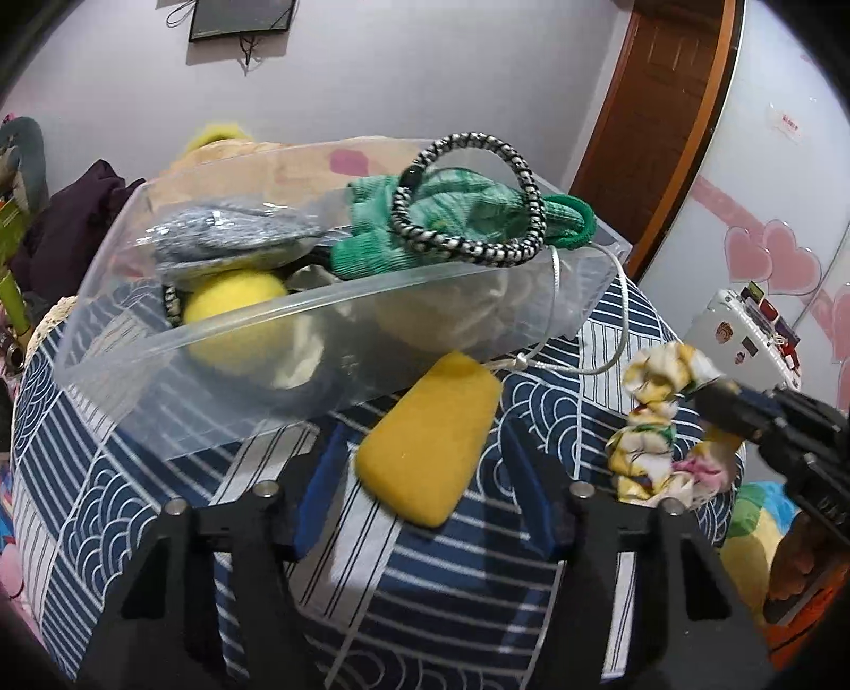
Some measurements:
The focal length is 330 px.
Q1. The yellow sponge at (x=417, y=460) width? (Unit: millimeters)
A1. 37 mm.

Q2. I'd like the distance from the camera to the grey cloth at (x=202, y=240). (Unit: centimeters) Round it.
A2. 10 cm.

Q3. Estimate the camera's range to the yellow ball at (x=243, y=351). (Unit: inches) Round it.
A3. 3 in.

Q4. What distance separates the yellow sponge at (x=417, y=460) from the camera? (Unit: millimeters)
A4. 105 mm.

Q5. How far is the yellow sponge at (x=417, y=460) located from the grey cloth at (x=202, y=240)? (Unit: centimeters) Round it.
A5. 12 cm.

